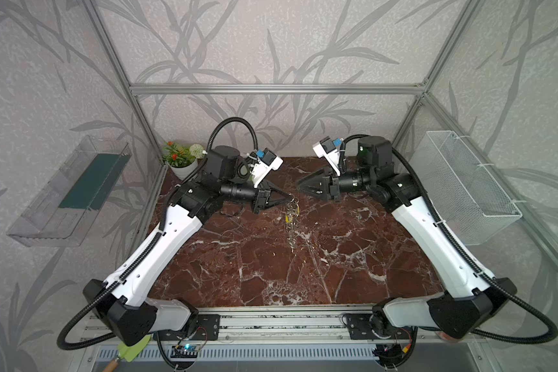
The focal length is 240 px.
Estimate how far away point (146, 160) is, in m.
1.142
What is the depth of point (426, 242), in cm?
44.9
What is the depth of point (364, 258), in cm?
89.6
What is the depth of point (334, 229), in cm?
97.6
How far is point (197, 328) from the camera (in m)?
0.741
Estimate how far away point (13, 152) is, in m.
0.538
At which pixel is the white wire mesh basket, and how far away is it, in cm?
(474, 205), 62.2 cm
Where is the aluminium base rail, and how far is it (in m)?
(293, 331), 0.744 m
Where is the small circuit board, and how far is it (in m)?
(189, 351), 0.727 m
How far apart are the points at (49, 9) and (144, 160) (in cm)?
61.5
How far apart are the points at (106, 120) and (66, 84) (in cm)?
18.7
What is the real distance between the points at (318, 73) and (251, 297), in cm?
87.0
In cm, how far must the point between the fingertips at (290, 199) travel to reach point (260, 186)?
10.1
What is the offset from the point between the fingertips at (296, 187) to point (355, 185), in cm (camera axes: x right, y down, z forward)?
13.2, -0.5, -4.5
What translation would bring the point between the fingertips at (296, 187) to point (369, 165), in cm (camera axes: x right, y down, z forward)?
15.3, -5.1, -7.2
